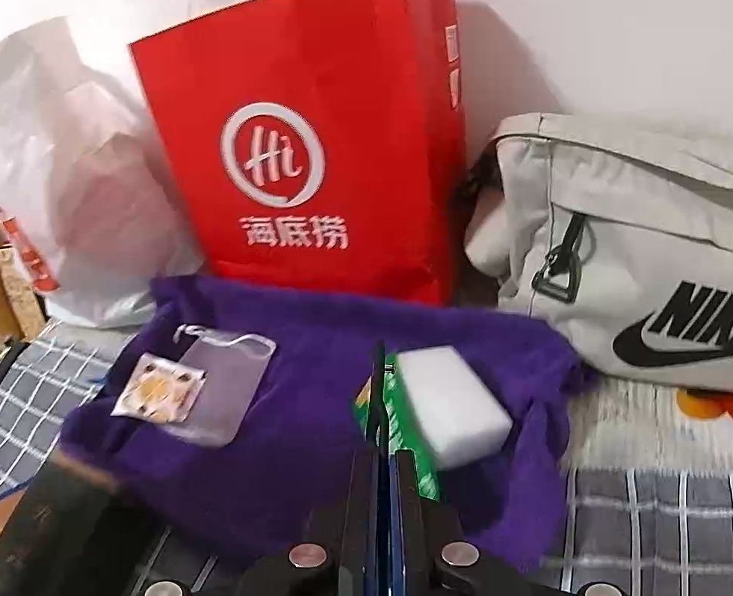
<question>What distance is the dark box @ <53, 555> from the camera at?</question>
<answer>It's roughly 19.1 centimetres from the lens.</answer>
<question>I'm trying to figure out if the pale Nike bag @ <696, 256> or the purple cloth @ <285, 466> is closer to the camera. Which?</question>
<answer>The pale Nike bag is nearer the lens.</answer>
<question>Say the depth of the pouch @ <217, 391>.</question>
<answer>It's roughly 34.9 centimetres from the lens.</answer>
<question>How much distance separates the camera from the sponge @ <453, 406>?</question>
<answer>Depth: 27.3 centimetres.</answer>
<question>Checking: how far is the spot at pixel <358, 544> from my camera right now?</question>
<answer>Close to 7.2 centimetres.</answer>
